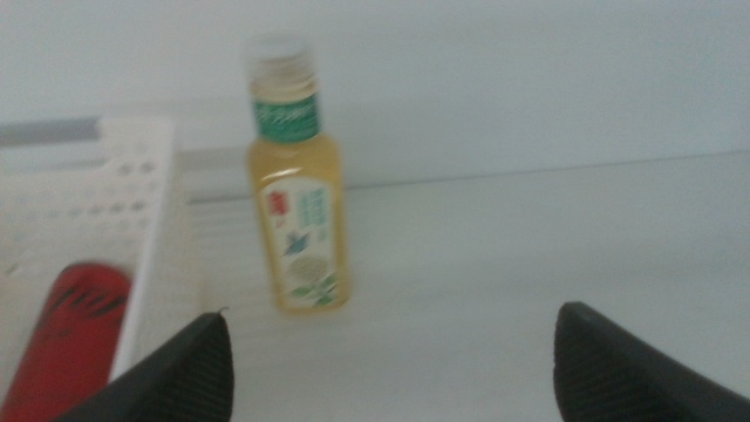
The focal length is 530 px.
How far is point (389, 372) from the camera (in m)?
0.36
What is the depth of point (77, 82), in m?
0.45
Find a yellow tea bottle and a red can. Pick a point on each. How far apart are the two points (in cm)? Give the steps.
Yellow tea bottle: at (297, 201), depth ~ 32.9 cm
Red can: at (70, 340), depth ~ 30.7 cm
Gap across the image ~ 15.0 cm
Depth gap = 32.9 - 30.7 = 2.2 cm
Total distance = sqrt(gap across the image**2 + depth gap**2) = sqrt(15.0**2 + 2.2**2) = 15.2 cm
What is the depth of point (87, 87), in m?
0.45
